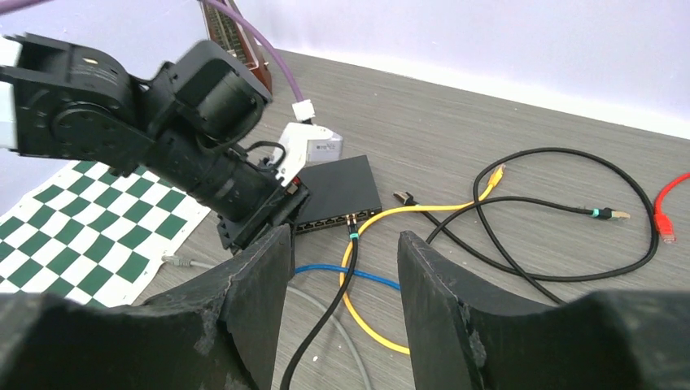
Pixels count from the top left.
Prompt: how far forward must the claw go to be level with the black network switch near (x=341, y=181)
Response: The black network switch near (x=341, y=181): 25.3 centimeters.

